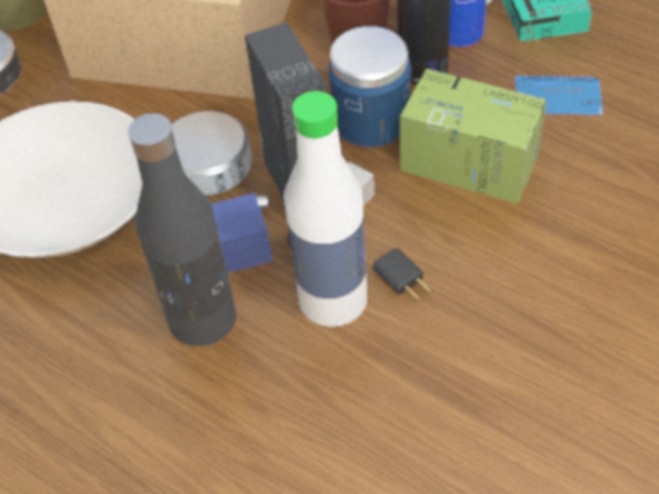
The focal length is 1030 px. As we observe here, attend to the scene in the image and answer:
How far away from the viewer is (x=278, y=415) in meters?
0.83

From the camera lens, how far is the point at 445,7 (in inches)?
38.89

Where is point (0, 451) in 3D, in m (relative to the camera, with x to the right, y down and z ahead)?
(-0.262, 0.164, 0.830)

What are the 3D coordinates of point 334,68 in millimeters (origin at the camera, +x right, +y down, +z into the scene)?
(5, -166, 958)

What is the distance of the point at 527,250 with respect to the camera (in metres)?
0.92

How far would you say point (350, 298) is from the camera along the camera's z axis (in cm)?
86.2

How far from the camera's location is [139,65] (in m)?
1.06

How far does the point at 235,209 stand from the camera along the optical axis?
91.5 centimetres

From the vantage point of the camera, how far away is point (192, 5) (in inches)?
38.78

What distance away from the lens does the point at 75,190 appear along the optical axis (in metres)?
0.99

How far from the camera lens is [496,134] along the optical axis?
0.91m

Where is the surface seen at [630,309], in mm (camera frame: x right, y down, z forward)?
(260, 54, 877)
